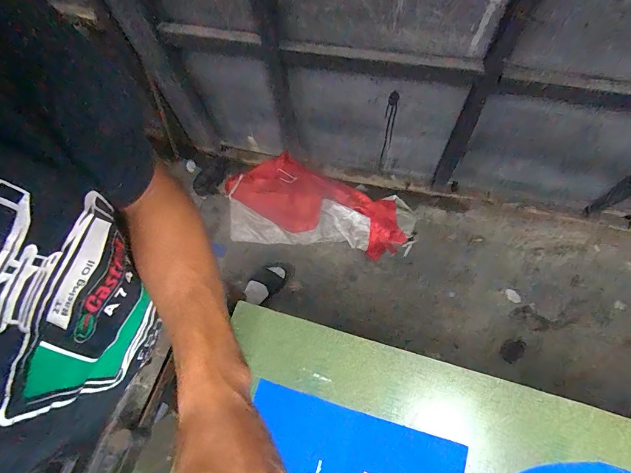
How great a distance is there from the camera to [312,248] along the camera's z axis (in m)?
1.420

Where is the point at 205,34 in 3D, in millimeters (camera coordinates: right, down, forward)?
(-346, -637, 1071)

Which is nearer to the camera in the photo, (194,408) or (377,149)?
(194,408)

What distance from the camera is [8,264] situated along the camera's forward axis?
203mm

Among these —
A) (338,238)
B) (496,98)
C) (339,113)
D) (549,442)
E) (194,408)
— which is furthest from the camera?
(338,238)

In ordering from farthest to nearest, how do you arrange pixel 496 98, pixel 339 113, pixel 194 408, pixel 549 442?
pixel 339 113, pixel 496 98, pixel 549 442, pixel 194 408

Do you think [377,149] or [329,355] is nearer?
[329,355]

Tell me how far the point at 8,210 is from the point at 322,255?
123.7 centimetres

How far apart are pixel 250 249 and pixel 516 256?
109.4cm

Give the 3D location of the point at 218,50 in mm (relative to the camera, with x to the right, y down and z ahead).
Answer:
(-328, -630, 1149)

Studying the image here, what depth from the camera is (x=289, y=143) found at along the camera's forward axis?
4.789 ft

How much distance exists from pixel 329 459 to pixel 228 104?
1.304 meters

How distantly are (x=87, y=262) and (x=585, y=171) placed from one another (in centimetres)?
158.1

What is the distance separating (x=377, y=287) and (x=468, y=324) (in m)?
0.360

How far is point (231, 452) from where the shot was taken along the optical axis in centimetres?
22.9

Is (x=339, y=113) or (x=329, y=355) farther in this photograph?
(x=339, y=113)

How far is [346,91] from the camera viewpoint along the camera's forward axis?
1.154 meters

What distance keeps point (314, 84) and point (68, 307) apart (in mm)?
1091

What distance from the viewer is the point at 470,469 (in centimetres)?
43.8

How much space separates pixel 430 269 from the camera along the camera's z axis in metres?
1.380

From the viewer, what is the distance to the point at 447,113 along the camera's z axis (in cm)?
114.9

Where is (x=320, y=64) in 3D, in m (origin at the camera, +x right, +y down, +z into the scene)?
(0.014, -0.542, 1.069)

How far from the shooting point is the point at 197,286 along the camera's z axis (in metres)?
0.303
